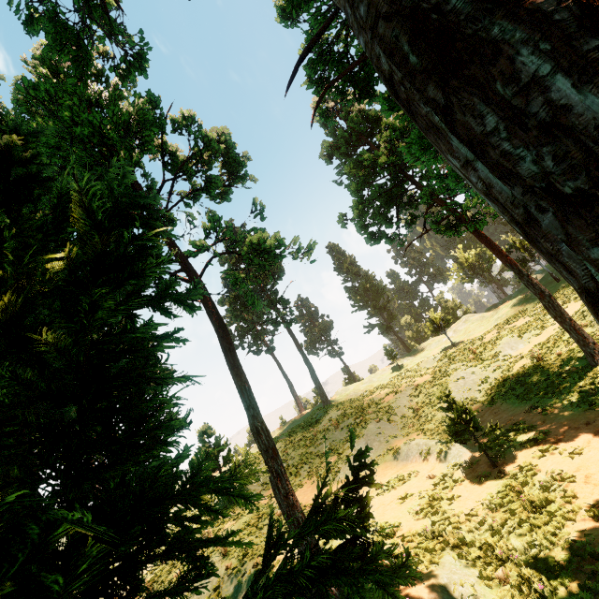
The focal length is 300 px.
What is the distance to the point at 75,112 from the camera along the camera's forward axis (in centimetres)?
953

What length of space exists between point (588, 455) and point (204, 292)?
1364 cm

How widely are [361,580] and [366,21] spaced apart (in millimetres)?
4548

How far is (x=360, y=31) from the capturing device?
179 centimetres

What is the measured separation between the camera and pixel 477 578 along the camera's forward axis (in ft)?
25.0

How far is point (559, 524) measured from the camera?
7.91 m

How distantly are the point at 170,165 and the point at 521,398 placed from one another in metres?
20.6

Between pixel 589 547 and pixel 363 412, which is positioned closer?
pixel 589 547

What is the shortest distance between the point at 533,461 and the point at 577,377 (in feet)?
21.4

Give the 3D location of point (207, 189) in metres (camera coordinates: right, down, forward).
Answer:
(-3.53, -4.21, 11.45)

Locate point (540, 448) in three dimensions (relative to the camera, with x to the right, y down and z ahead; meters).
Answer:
(9.30, 5.76, 11.55)

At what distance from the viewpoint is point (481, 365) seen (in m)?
23.4

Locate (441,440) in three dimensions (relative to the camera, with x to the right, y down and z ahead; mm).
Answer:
(8011, 7959, 16922)

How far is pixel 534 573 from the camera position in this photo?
23.0 feet

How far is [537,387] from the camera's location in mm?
16219

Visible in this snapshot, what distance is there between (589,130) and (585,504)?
1146 centimetres

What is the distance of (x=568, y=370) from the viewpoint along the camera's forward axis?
15688mm

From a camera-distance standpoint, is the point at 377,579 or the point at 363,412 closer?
the point at 377,579

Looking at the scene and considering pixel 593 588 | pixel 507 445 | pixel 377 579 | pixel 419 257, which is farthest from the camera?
pixel 419 257

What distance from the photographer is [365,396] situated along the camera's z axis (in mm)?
35844

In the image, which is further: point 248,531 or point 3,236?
point 248,531

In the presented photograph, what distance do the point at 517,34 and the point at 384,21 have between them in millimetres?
675

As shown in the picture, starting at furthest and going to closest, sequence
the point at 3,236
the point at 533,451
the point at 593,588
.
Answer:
the point at 533,451 → the point at 593,588 → the point at 3,236
